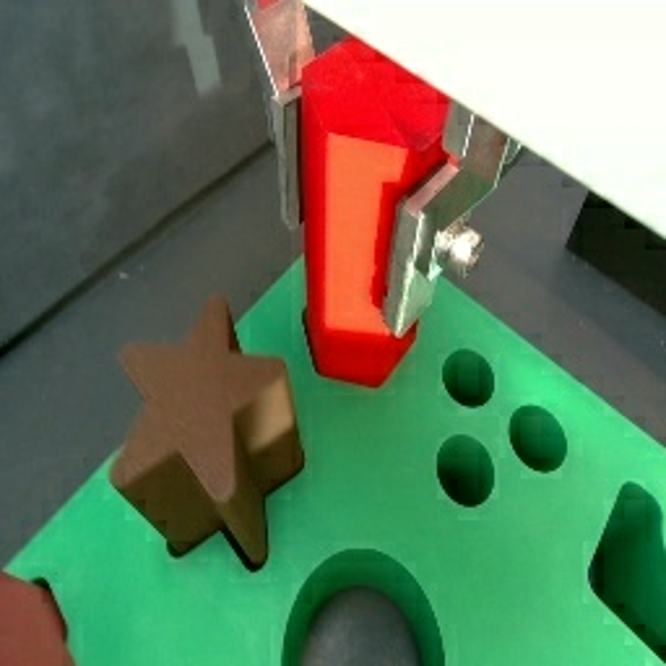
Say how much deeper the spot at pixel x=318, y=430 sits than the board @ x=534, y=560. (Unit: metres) 0.027
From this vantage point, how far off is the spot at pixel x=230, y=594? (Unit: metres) 0.141
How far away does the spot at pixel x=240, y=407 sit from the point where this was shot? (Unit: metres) 0.115
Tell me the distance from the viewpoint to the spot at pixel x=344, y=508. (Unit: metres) 0.152
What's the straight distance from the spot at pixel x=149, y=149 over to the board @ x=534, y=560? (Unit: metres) 0.293
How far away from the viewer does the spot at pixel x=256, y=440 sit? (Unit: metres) 0.129
